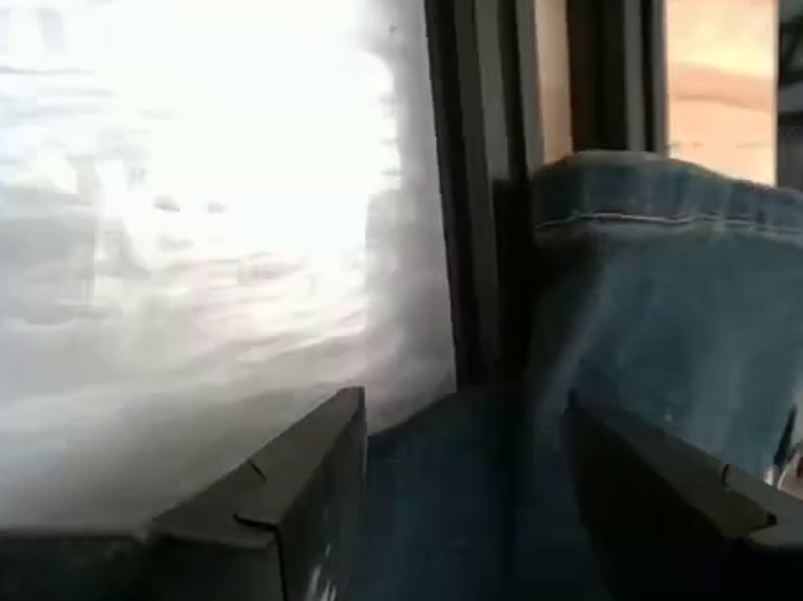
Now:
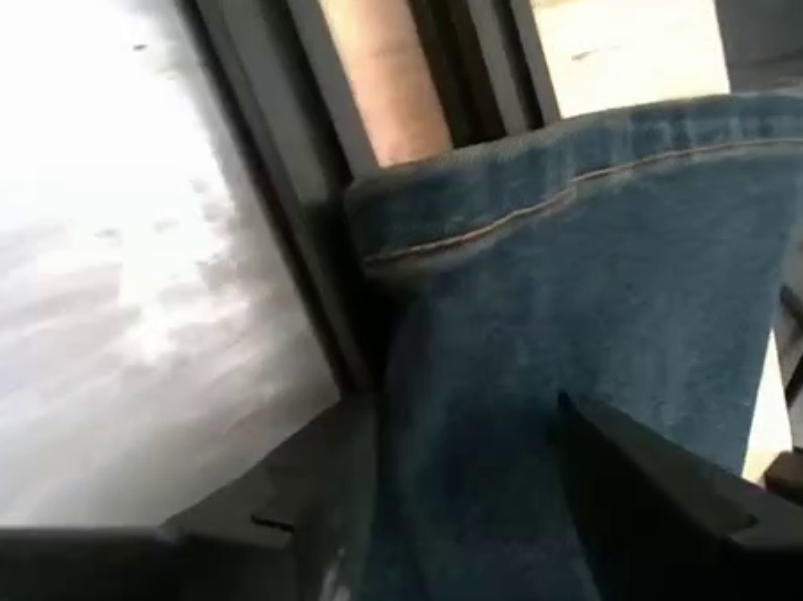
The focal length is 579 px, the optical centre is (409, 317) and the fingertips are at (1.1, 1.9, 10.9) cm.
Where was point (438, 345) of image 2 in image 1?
[582, 307]
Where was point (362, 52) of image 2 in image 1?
[547, 86]
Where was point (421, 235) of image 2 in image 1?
[602, 205]
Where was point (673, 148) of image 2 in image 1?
[756, 220]
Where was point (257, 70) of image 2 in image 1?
[486, 66]
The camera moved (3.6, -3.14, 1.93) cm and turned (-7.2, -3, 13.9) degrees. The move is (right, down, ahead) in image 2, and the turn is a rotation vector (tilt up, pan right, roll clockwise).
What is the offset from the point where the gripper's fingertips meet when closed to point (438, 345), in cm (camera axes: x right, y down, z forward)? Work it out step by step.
In image 1: (582, 307)
Lens distortion: small
Without the rotation = (582, 307) rotated by (7.2, 3, -13.9) degrees = (601, 187)
Disparity in x = 601 - 438 = 163 px
Pixels from centre = 601 - 409 = 192 px
Depth = (focal length * move right - pixels from centre * move ahead) / disparity = (579 * 3.6 - 192 * 1.93) / 163 = (2084.4 - 370.56) / 163 = 1713.84 / 163 = 10.5 cm
Right of the camera = (x - centre x) * depth / focal length = (438 - 409) * 10.5 / 579 = 0.5 cm
Down from the camera = (y - centre y) * depth / focal length = (345 - 317) * 10.5 / 579 = 0.5 cm
From the fingertips = (right, down, depth) - fingertips = (0.5, 0.5, 10.5) - (1.1, 1.9, 10.9) = (-0.6, -1.4, -0.4) cm
Between the fingers? maybe
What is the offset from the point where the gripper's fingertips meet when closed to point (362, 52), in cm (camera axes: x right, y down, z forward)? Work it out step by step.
In image 1: (547, 86)
Lens distortion: small
Without the rotation = (547, 86) rotated by (7.2, 3, -13.9) degrees = (516, -39)
Disparity in x = 516 - 362 = 154 px
Pixels from centre = 516 - 409 = 107 px
Depth = (focal length * move right - pixels from centre * move ahead) / disparity = (579 * 3.6 - 107 * 1.93) / 154 = (2084.4 - 206.51) / 154 = 1877.89 / 154 = 12.2 cm
Right of the camera = (x - centre x) * depth / focal length = (362 - 409) * 12.2 / 579 = -1.0 cm
Down from the camera = (y - centre y) * depth / focal length = (52 - 317) * 12.2 / 579 = -5.6 cm
From the fingertips = (right, down, depth) - fingertips = (-1.0, -5.6, 12.2) - (1.1, 1.9, 10.9) = (-2.1, -7.5, 1.3) cm
Between the fingers? no
